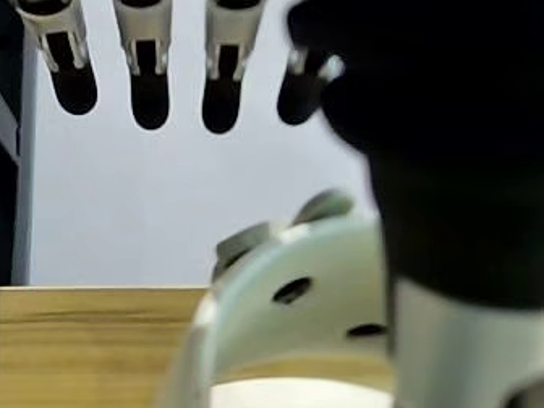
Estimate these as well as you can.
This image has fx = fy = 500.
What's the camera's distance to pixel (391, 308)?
~62 millimetres
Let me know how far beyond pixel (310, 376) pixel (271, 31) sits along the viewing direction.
~194 millimetres
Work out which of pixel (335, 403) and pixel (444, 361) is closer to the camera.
pixel (444, 361)
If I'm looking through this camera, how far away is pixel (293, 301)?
~114 millimetres
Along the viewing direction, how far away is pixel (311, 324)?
~119 millimetres
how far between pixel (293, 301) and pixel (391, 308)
~53 millimetres
